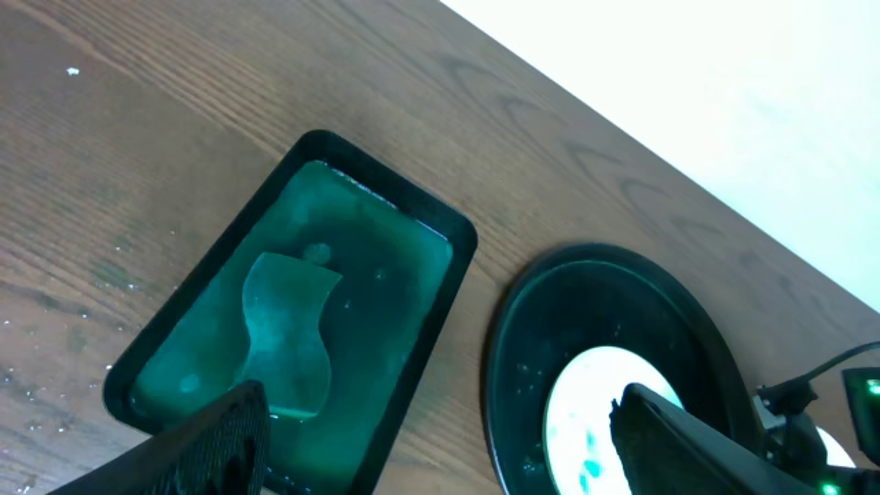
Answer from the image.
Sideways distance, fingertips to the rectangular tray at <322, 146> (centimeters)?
Left: 11.2 centimeters.
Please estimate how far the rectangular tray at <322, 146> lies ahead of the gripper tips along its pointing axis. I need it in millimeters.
343 millimeters.
